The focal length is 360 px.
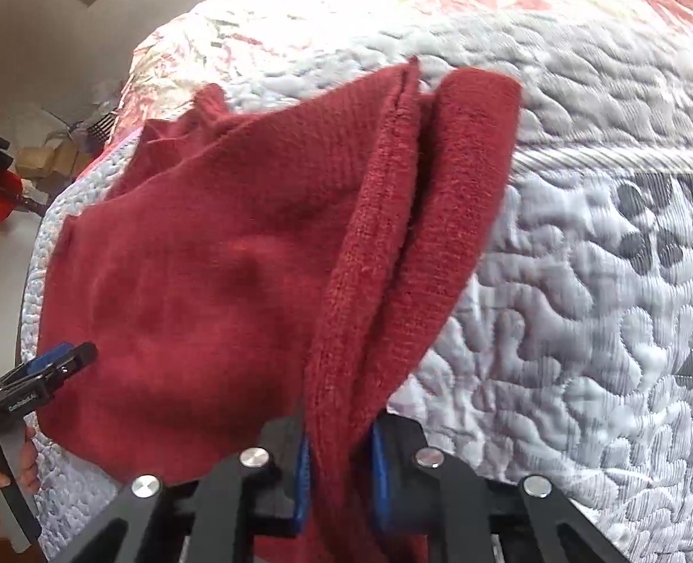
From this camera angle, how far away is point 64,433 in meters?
0.264

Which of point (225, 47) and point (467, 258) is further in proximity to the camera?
point (225, 47)

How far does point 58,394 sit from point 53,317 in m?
0.096

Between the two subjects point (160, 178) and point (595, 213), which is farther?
point (160, 178)

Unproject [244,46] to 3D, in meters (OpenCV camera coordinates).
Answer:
(-0.246, -0.586, 0.707)

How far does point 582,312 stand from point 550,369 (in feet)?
0.110

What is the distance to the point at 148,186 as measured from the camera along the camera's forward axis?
0.263 m

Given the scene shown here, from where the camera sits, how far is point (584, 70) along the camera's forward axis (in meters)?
0.146

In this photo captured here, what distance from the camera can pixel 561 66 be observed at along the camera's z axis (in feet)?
0.497

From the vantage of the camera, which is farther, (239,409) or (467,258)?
(239,409)

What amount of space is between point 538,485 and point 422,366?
0.400 feet

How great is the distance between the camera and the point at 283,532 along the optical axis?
6.1cm

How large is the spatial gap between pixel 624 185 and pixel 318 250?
0.577 ft

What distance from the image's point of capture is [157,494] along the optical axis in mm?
57

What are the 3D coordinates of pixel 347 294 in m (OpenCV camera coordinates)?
(0.000, 0.004, 0.113)

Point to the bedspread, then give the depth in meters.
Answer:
[628, 273], 0.136 meters

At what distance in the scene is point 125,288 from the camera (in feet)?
0.860

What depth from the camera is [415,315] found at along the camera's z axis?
0.370 feet
